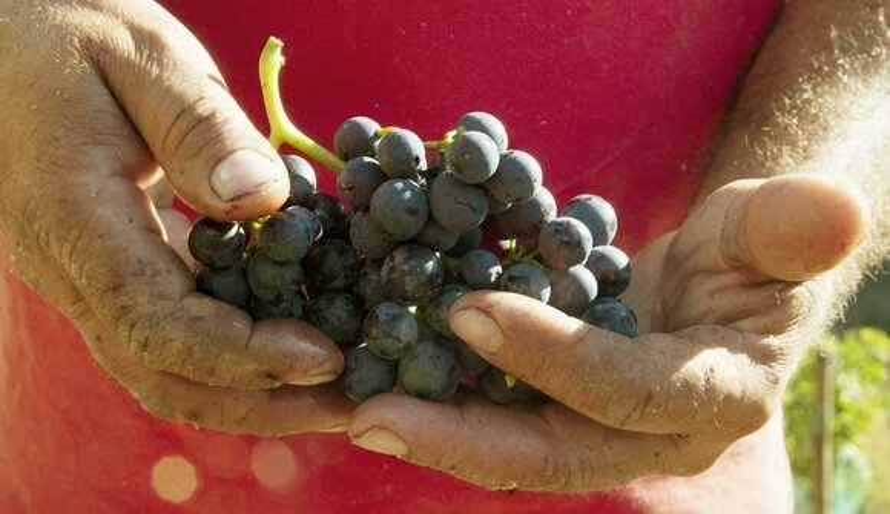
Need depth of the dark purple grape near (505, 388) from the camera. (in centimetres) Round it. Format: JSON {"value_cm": 42}
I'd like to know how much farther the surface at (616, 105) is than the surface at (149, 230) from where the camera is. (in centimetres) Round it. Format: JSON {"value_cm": 11}
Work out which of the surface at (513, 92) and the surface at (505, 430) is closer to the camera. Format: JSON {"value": "surface at (505, 430)"}
